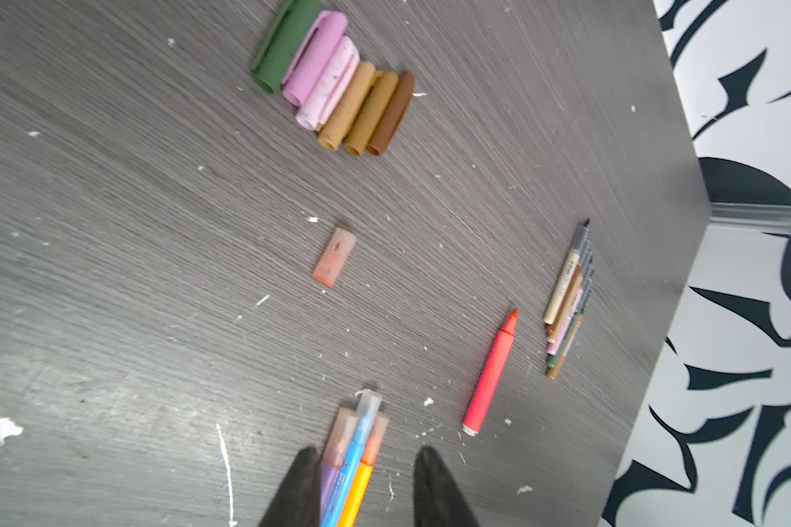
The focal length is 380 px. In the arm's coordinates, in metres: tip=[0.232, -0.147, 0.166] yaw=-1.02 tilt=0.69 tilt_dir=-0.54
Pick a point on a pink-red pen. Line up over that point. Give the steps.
Pink-red pen: pixel (490, 373)
Spot straight below the gripper: (205, 314)
Error right in the picture ≈ 0.250 m
Error up in the picture ≈ -0.099 m
Picture right, in the arm's axes = (cos(yaw), sin(yaw)) = (cos(-1.02), sin(-1.02)) = (0.523, -0.852)
Picture up, in the arm's axes = (-sin(yaw), cos(yaw)) = (0.852, 0.523)
Move = error right × picture right + error up × picture up = 0.250 × (0.523, -0.852) + (-0.099) × (0.852, 0.523) = (0.046, -0.265) m
New position = tip + move = (0.232, -0.147) + (0.046, -0.265) = (0.278, -0.412) m
Length of the move = √(0.046² + (-0.265)²) = 0.269 m
Lined up already (within 0.02 m)? 0.269 ≥ 0.02, so no
